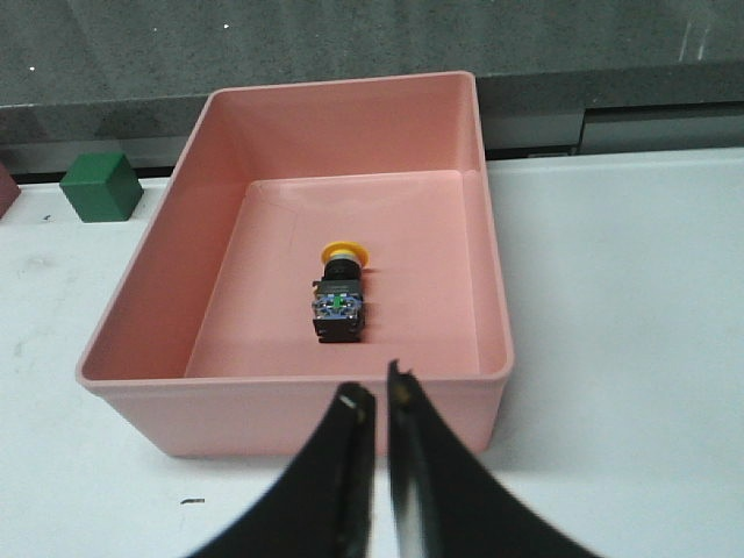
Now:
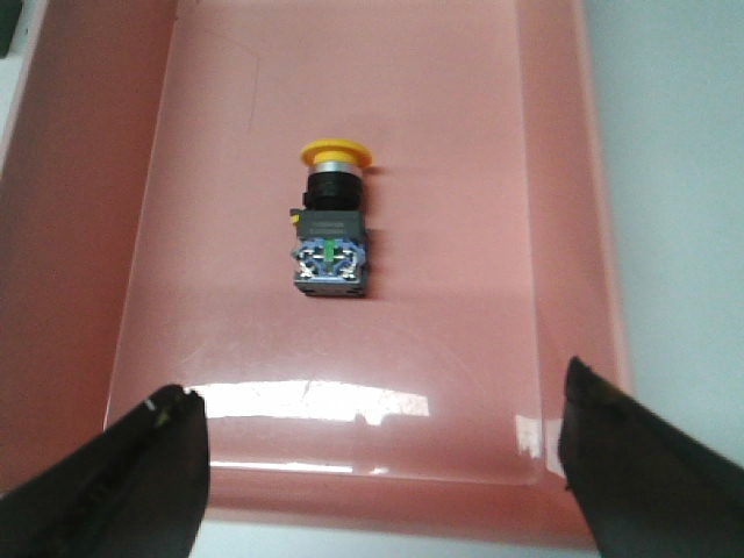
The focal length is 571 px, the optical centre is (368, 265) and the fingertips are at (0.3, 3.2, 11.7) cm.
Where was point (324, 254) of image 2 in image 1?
[333, 304]
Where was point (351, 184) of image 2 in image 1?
[354, 267]
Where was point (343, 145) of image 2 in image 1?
[349, 244]
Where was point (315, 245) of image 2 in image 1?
[328, 299]
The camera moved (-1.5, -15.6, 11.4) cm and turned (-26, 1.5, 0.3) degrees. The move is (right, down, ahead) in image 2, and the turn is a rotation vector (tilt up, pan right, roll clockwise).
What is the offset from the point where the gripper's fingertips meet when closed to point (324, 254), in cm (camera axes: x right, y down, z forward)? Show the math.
Same point in image 1: (333, 304)
Lens distortion: small
With the camera's turn undone = (333, 304) rotated by (26, -1.5, -0.3) degrees = (314, 33)
Shift in y = 33 - 254 = -221 px
Pixels from centre = 33 - 265 = -232 px
Depth = (focal length · move down - pixels from centre · move ahead) / shift = (571 · (-15.6) - (-232) · 11.4) / (-221) = (-8907.6 - (-2644.8)) / (-221) = -6262.8 / (-221) = 28.3 cm
Right of the camera = (x - centre x) · depth / focal length = (324 - 368) · 28.3 / 571 = -2.2 cm
Down from the camera = (y - centre y) · depth / focal length = (254 - 265) · 28.3 / 571 = -0.5 cm
From the fingertips = (right, down, depth) - fingertips = (-2.2, -0.5, 28.3) - (0.3, 3.2, 11.7) = (-2.5, -3.7, 16.6) cm
Between the fingers? no
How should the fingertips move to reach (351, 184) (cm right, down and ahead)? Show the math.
Same point in image 1: (354, 267)
Lens distortion: small
With the camera's turn undone = (354, 267) rotated by (26, -1.5, -0.3) degrees = (336, -11)
Shift in y = -11 - 184 = -195 px
Pixels from centre = -11 - 265 = -276 px
Depth = (focal length · move down - pixels from centre · move ahead) / shift = (571 · (-15.6) - (-276) · 11.4) / (-195) = (-8907.6 - (-3146.4)) / (-195) = -5761.2 / (-195) = 29.5 cm
Right of the camera = (x - centre x) · depth / focal length = (351 - 368) · 29.5 / 571 = -0.9 cm
Down from the camera = (y - centre y) · depth / focal length = (184 - 265) · 29.5 / 571 = -4.2 cm
From the fingertips = (right, down, depth) - fingertips = (-0.9, -4.2, 29.5) - (0.3, 3.2, 11.7) = (-1.2, -7.4, 17.8) cm
Between the fingers? no
